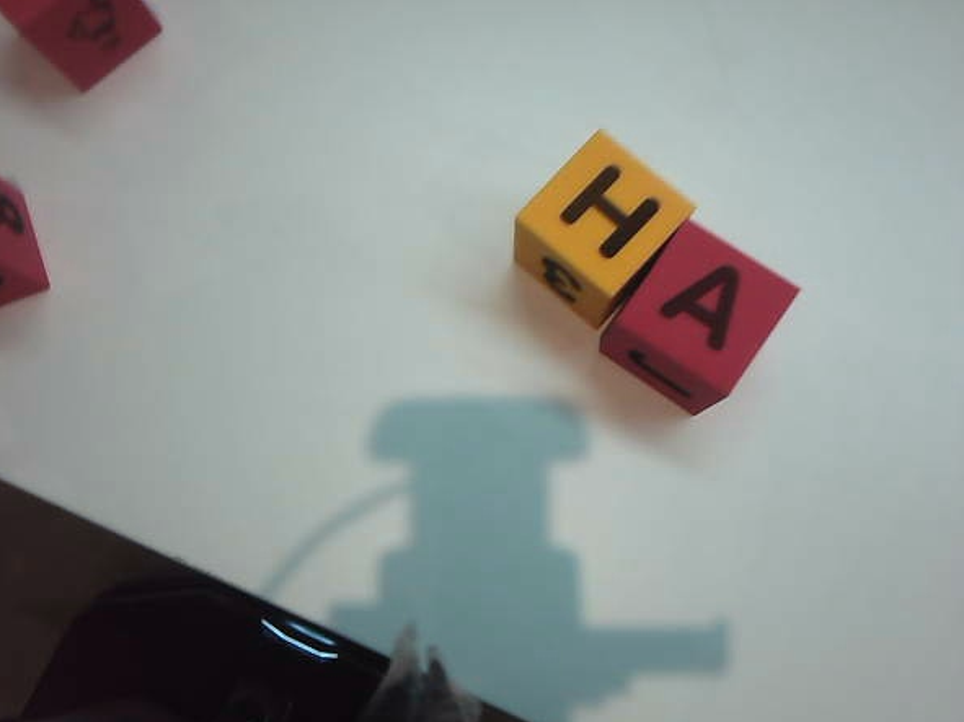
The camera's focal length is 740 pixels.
> How far does the pink-red block located at column 87, row 35 sit from the gripper fingertips? Round it.
14 inches.
